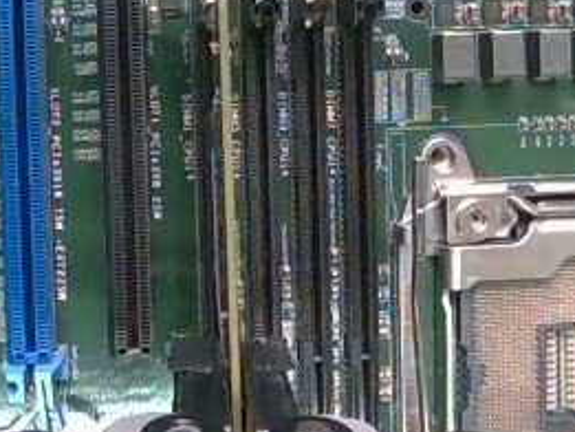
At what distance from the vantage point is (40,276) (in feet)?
0.57

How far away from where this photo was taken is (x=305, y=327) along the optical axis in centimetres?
19.0

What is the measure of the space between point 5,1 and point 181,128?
4.5cm

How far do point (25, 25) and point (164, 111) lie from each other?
0.03 m

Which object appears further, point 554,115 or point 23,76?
point 554,115

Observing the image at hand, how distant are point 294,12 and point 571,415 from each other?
0.351 ft

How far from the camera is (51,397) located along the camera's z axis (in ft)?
0.56

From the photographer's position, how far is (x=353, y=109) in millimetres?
185

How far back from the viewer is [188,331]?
0.19 meters

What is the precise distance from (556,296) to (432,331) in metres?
0.03

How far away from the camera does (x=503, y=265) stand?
0.19m

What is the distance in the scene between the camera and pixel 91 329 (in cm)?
18.4

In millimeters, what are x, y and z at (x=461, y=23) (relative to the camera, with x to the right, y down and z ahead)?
(37, -42, 189)

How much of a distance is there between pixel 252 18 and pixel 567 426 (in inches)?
4.43

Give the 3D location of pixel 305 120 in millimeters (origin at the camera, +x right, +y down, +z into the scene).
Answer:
(3, -20, 184)

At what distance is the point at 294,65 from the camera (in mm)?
181

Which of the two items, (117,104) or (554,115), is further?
(554,115)

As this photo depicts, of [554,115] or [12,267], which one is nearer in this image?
[12,267]

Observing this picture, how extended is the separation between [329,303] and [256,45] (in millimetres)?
57

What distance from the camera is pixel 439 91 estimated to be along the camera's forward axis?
0.19 metres

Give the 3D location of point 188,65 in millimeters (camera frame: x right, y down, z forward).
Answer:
(-21, -32, 180)
